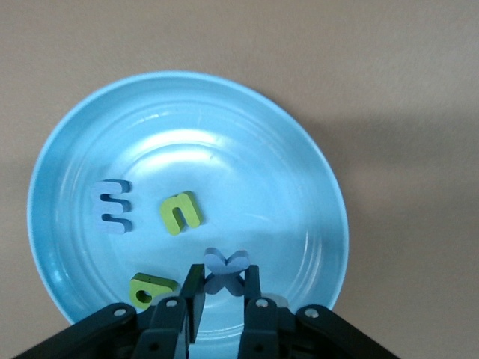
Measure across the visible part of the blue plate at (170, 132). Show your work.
True span: about 18.7 cm
Edge pixels: (28, 201), (337, 185)
Span in pixels = sqrt((337 - 28)^2 + (201 - 185)^2) = 309 px
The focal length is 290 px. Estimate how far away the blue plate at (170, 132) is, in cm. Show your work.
Distance = focal length * true span / span in pixels = 290 * 18.7 / 309 = 17.6 cm
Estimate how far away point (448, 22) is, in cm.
16.1
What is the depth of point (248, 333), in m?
0.092
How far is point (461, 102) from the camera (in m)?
0.168
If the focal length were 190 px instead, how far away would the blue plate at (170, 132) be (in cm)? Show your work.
Distance = focal length * true span / span in pixels = 190 * 18.7 / 309 = 11.5 cm
